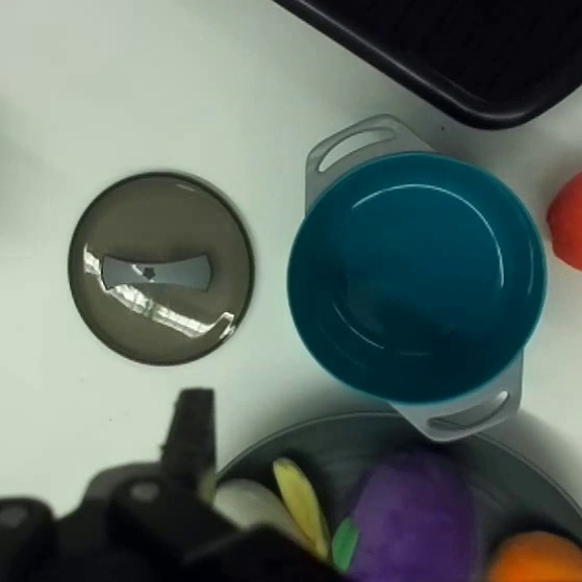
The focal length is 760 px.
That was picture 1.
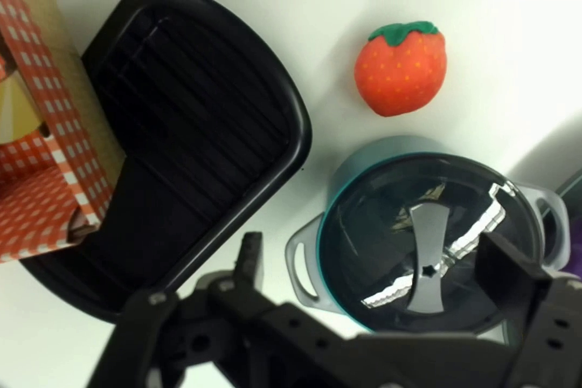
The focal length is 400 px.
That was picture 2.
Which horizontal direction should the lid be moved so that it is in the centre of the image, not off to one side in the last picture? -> left
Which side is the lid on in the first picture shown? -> left
